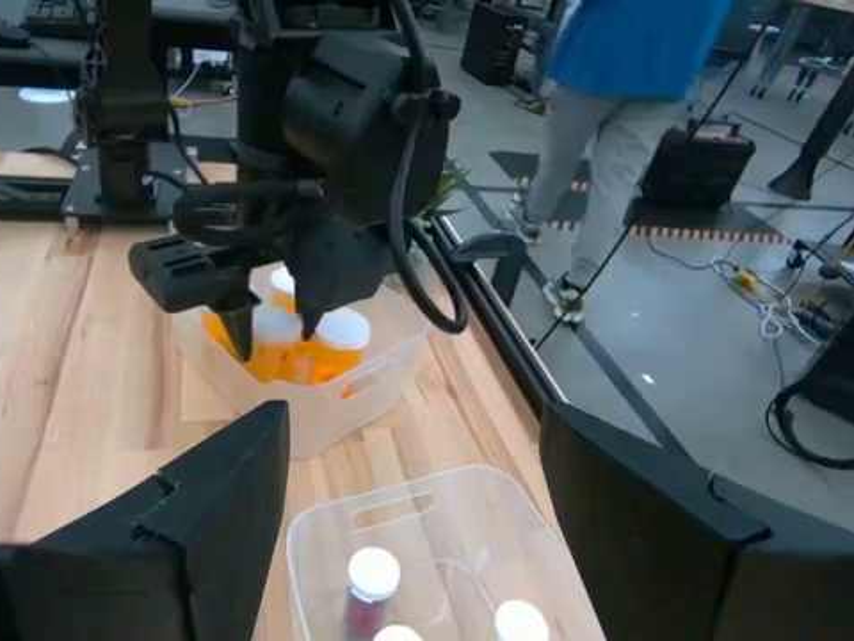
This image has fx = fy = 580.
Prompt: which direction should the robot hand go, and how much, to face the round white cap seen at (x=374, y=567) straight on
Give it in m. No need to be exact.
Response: Left by 0.01 meters, down by 0.17 meters.

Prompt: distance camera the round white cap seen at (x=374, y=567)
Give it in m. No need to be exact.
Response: 0.30 meters.

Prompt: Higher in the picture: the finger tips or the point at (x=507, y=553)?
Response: The finger tips.

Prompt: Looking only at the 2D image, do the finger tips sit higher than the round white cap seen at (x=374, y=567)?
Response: Yes.

